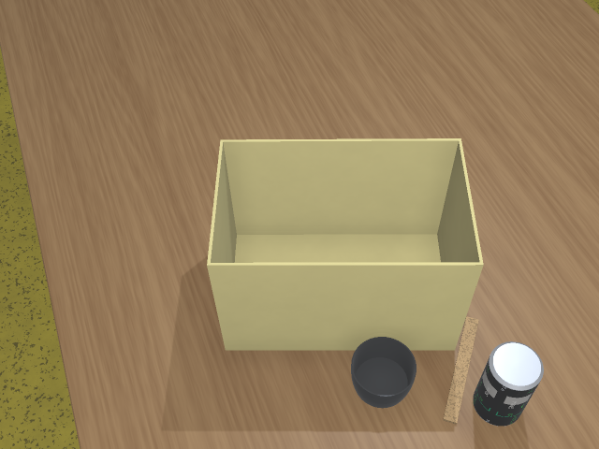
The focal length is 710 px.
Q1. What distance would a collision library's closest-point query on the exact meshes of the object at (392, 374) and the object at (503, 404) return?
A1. 83 millimeters

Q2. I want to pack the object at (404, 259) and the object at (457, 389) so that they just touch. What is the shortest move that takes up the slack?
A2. 5 millimeters

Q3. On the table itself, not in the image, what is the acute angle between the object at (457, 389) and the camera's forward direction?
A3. 20°

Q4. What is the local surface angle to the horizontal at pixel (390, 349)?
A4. 84°

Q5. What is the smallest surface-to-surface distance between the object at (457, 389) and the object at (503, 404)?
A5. 14 millimeters

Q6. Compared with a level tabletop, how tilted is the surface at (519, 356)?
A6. 0°

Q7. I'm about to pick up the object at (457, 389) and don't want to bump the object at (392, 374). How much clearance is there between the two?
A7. 53 millimeters

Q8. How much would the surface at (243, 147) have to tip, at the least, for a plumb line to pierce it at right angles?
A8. 90°

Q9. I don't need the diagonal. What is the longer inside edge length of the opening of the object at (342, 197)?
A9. 323 millimeters

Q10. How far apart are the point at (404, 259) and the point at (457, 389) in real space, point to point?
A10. 225 millimeters

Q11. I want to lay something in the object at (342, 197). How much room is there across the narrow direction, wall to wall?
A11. 201 millimeters

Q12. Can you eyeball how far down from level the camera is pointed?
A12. 53°

